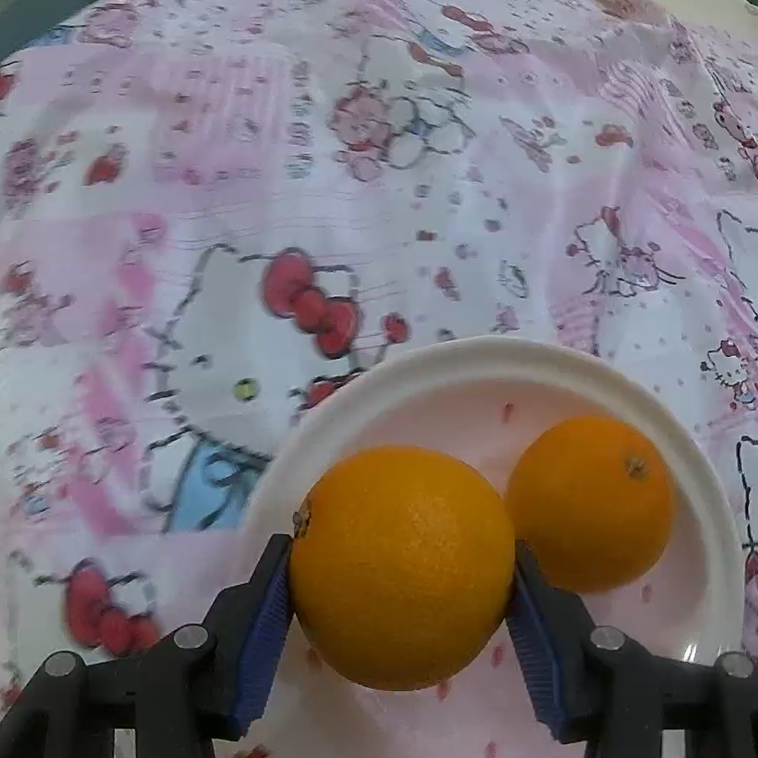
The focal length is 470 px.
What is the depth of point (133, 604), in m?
0.14
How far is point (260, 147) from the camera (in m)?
0.23
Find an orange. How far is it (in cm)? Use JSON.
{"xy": [404, 544], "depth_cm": 9.1}
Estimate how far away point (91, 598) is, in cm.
13.4
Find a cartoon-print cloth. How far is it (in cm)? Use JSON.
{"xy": [254, 181], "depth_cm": 21.8}
